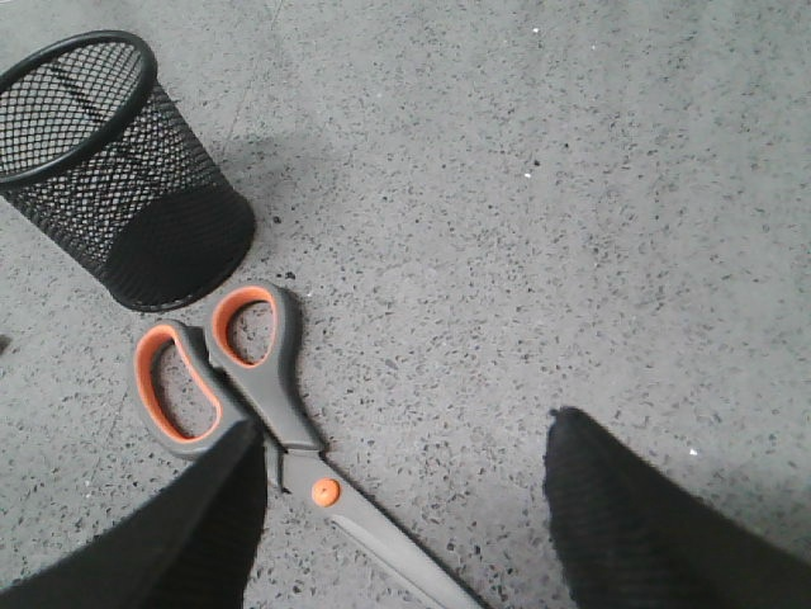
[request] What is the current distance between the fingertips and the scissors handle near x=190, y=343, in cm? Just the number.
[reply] 18.6
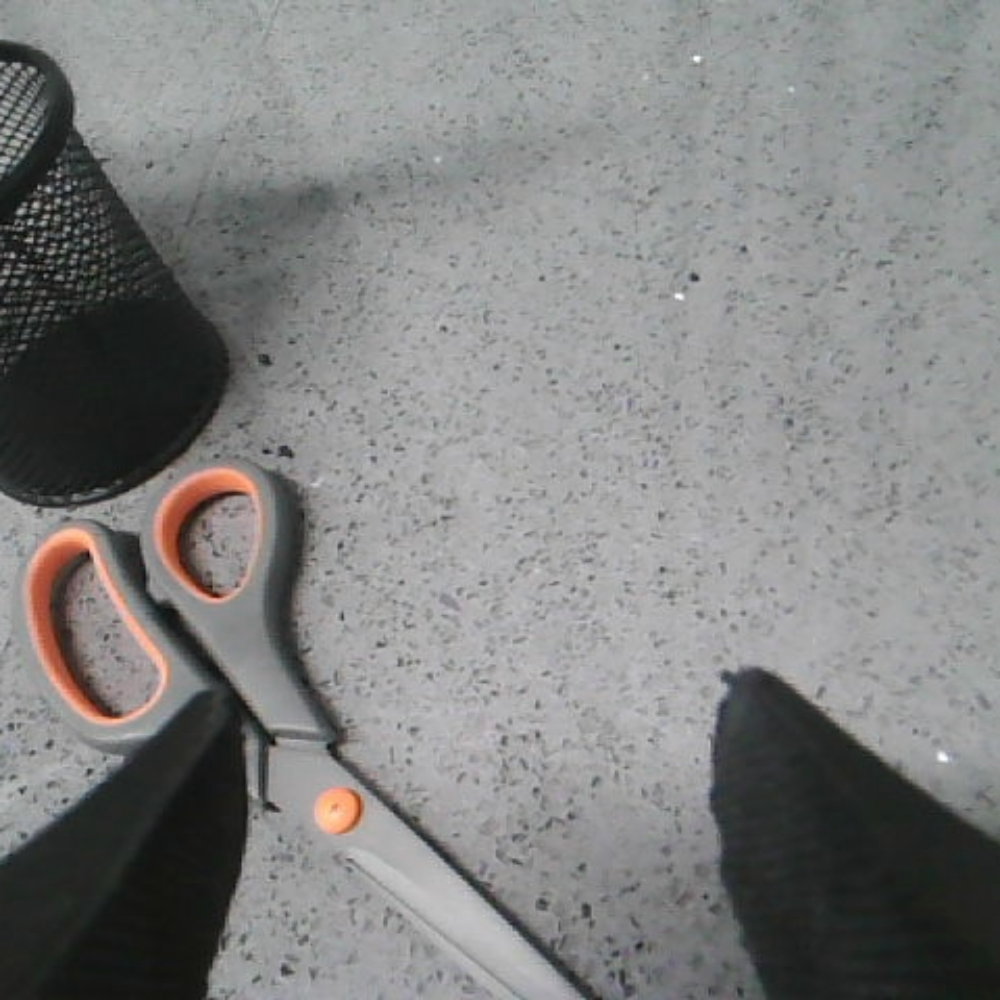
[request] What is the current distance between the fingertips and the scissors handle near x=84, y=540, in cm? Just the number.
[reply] 19.6
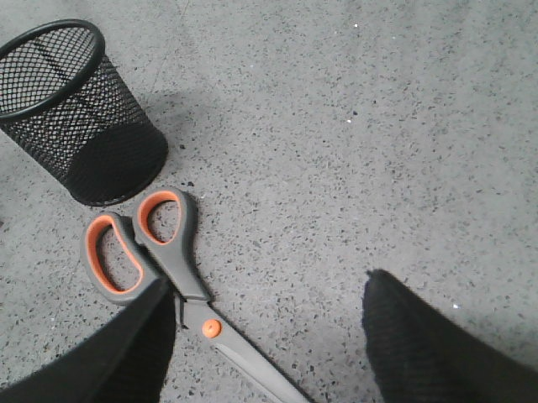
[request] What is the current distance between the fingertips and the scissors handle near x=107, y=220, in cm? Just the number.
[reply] 19.9
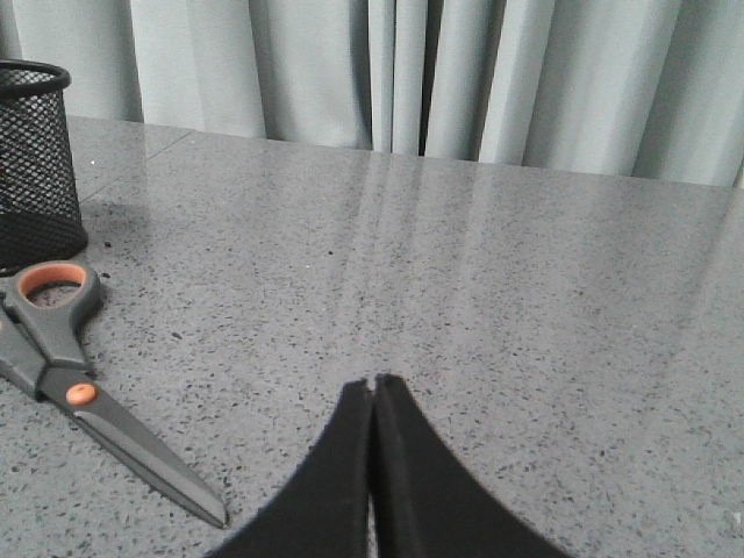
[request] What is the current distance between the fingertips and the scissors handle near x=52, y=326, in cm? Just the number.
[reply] 19.5
